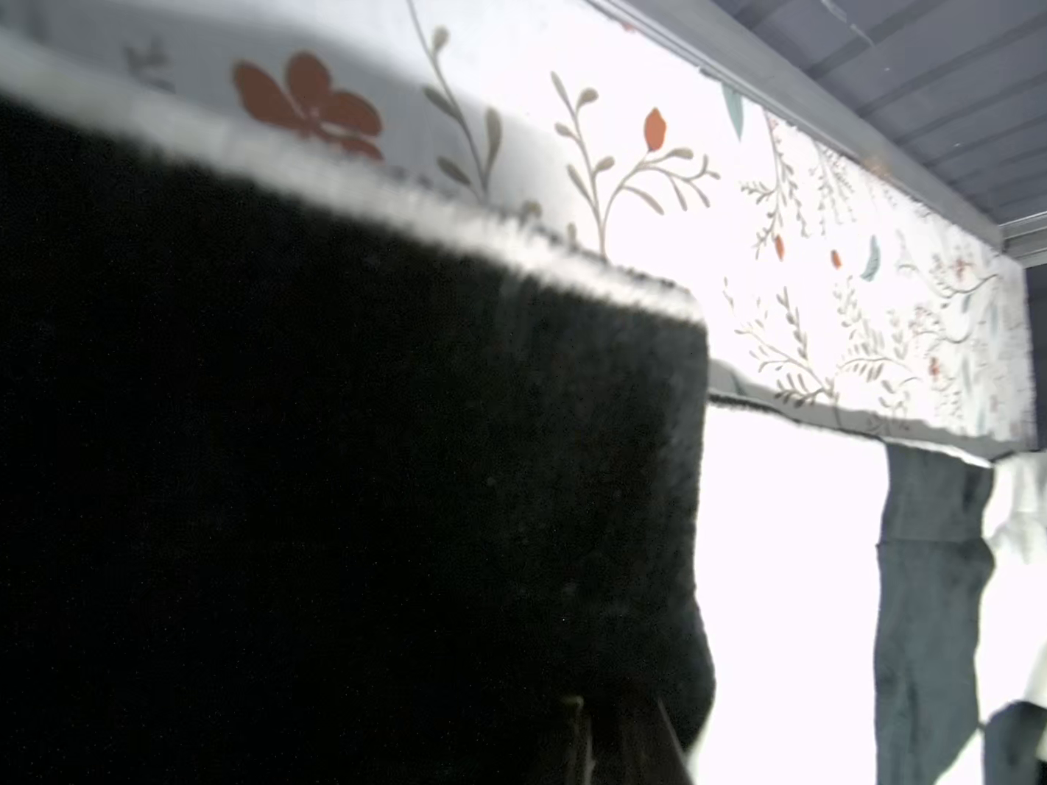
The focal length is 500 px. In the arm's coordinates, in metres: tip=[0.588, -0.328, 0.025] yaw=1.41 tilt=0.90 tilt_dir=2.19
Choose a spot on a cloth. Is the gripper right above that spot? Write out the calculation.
Cloth: pixel (890, 617)
Where the gripper would land: (588, 714)
Error right in the picture: about 0.157 m
Error up in the picture: about -0.006 m (as if seen from straight overhead; perspective puts the point's pixel above the landing spot)
Picture right, in the arm's axes = (cos(yaw), sin(yaw)) = (cos(1.41), sin(1.41)) = (0.160, 0.987)
Picture up, in the arm's axes = (-sin(yaw), cos(yaw)) = (-0.987, 0.160)
Move = error right * picture right + error up * picture up = 0.157 * (0.160, 0.987) + (-0.006) * (-0.987, 0.160) = (0.031, 0.154) m
Goal = tip + move = (0.588, -0.328) + (0.031, 0.154) = (0.619, -0.174) m
Length of the move = sqrt(0.031^2 + 0.154^2) = 0.157 m
Lined up (within 0.02 m)? 0.157 >= 0.02, so no
